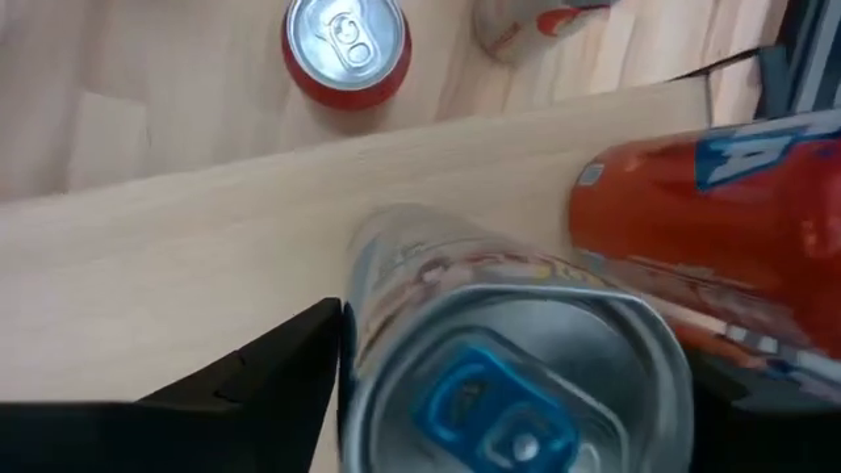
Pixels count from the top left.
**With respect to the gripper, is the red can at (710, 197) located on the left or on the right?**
Should be right.

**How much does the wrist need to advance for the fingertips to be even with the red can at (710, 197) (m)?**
I'd say 0.017 m.

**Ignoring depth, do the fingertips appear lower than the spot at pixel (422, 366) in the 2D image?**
No.

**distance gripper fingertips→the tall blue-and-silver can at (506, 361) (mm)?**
It measures 49 mm.

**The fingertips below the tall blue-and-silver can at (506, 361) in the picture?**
No.

